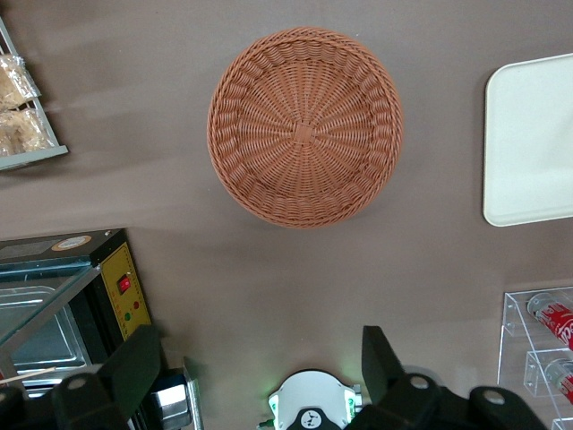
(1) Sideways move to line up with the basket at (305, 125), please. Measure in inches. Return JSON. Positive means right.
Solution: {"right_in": 1.6}
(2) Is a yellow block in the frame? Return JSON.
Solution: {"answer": false}
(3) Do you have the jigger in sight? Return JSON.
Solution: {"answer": false}
